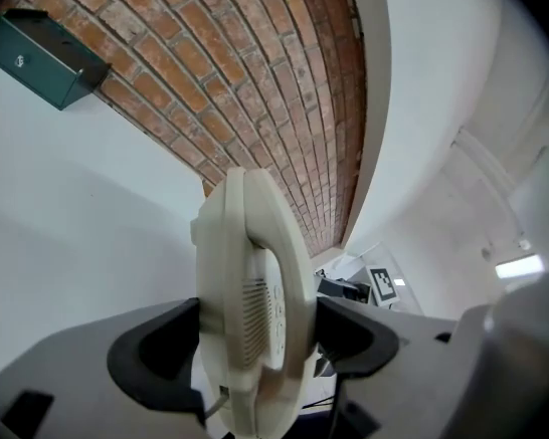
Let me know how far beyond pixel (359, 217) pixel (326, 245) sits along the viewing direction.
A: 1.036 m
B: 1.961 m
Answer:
A
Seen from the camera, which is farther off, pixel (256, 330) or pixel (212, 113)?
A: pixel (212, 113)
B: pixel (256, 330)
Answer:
A
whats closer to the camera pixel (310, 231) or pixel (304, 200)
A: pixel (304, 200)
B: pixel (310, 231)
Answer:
A
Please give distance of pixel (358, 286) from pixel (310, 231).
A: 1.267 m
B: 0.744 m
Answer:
A
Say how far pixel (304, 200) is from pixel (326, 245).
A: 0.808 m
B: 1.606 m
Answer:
B
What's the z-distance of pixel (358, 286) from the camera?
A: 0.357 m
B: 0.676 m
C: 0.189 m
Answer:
C
